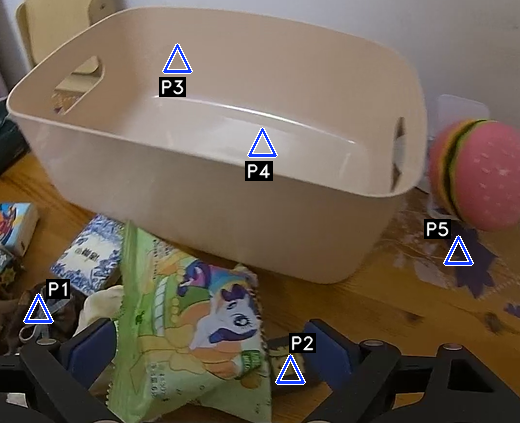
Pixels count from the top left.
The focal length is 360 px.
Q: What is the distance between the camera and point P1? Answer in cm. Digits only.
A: 22.5
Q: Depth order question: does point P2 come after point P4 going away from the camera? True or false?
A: False
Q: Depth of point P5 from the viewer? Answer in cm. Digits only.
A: 29.9
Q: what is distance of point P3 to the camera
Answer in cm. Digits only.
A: 38.9
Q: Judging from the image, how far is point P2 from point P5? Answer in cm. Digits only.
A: 19.7
